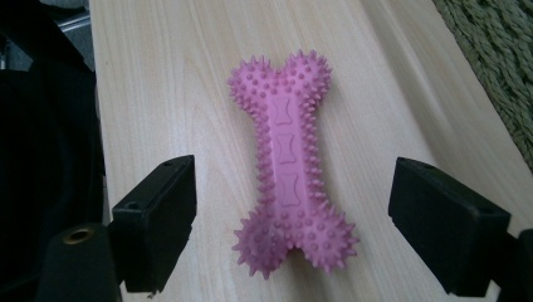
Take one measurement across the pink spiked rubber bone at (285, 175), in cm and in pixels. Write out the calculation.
Actual size ≈ 9.3 cm
Edge pixels: (271, 69), (295, 247)
Size in the image = √((295 - 271)² + (247 - 69)²) = 180 px
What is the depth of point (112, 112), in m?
0.188
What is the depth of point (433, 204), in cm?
7.6
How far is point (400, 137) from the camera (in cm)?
15.9
